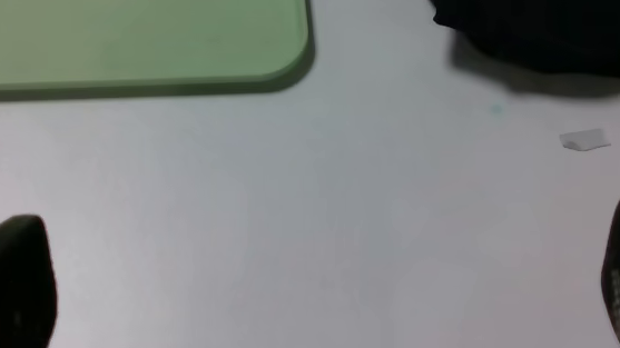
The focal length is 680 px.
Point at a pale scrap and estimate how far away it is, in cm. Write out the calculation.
Position in the image: (583, 141)
Opposite edges: (562, 144), (605, 137)
Span in pixels = sqrt((605 - 562)^2 + (144 - 137)^2) = 44 px
Physical span ≈ 2.7 cm
Depth = focal length * physical span / span in pixels = 680 * 2.7 / 44 = 41.7 cm
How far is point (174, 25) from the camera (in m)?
0.433
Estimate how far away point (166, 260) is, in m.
0.358
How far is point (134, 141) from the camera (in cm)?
39.3
